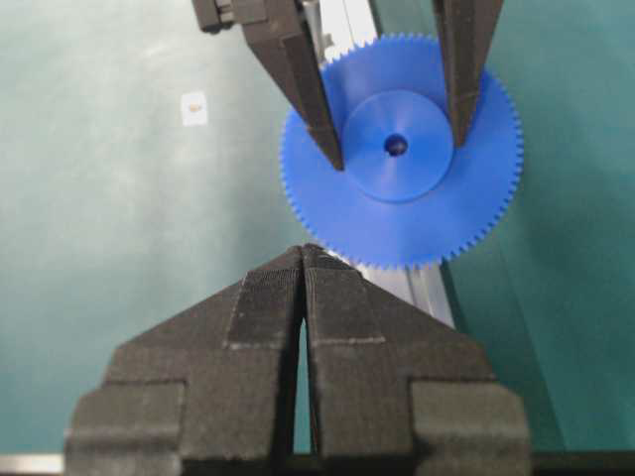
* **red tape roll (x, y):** Not visible
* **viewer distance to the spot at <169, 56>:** 50 centimeters
